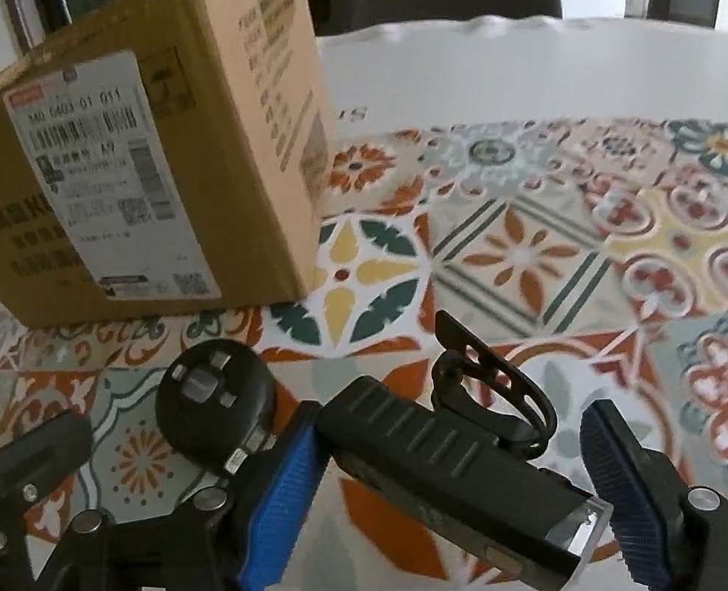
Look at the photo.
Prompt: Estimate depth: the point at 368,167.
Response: 298 millimetres

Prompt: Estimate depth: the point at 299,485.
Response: 93 millimetres

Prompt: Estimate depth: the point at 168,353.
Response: 226 millimetres

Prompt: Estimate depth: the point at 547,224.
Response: 230 millimetres

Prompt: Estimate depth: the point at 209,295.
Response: 223 millimetres

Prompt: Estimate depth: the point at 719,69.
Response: 345 millimetres

